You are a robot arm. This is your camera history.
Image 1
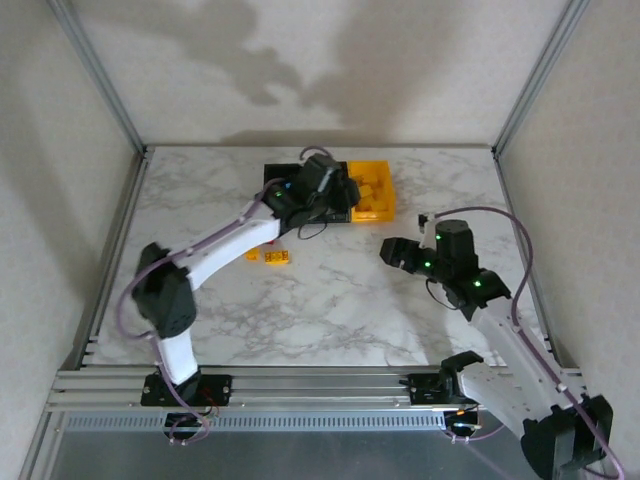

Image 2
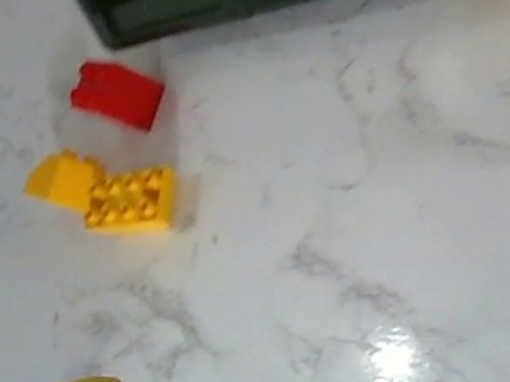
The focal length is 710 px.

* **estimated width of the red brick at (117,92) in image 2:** 3.2 cm.
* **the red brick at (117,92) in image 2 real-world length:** 4.8 cm.
